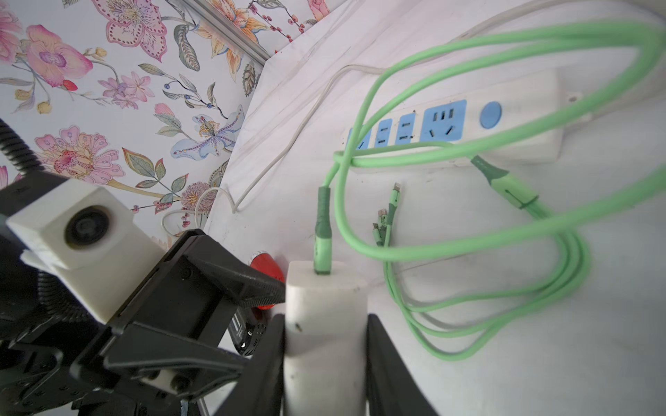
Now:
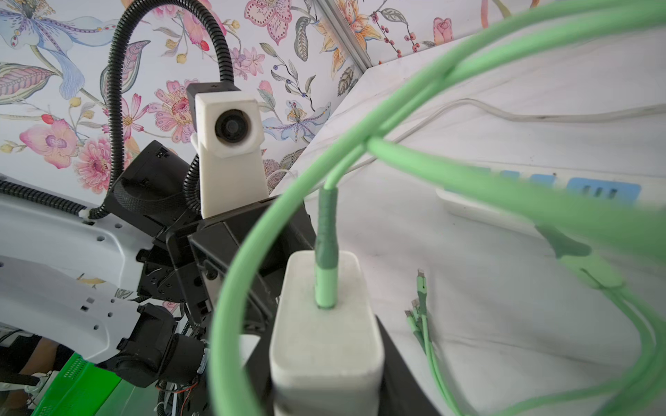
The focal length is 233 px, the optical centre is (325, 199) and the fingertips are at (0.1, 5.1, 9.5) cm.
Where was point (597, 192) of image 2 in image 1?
[442, 115]
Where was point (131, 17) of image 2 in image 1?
out of view
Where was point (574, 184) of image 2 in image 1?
[427, 115]
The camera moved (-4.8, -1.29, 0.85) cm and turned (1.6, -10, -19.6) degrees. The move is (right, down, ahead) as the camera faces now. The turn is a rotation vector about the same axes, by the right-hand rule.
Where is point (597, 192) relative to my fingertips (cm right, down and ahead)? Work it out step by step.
Match in image 1: (442, 115)
Lens distortion: small
Without the rotation = (442, 115) rotated by (-1.6, 10, 19.6) degrees = (521, 169)
Disparity in x = 521 - 597 = -76 px
Pixels from centre = 521 - 325 = 196 px
Depth = (focal length * move right - pixels from centre * move ahead) / disparity = (233 * (-4.8) - 196 * 0.85) / (-76) = (-1118.4 - 166.6) / (-76) = -1285 / (-76) = 16.9 cm
Right of the camera = (x - centre x) * depth / focal length = (597 - 325) * 16.9 / 233 = 19.7 cm
Down from the camera = (y - centre y) * depth / focal length = (192 - 199) * 16.9 / 233 = -0.5 cm
From the fingertips = (right, down, depth) - fingertips = (19.7, -0.5, 16.9) - (0.1, 5.1, 9.5) = (19.6, -5.6, 7.4) cm
Between the fingers? no
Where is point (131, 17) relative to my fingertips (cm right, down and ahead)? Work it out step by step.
Match in image 1: out of view, so can't triangulate
Depth by eye ≈ 14.0 cm
Right of the camera ≈ -11.7 cm
Down from the camera ≈ -10.2 cm
From the fingertips = (right, down, depth) - fingertips = (-11.7, -10.2, 14.0) - (0.1, 5.1, 9.5) = (-11.8, -15.3, 4.5) cm
Between the fingers? no
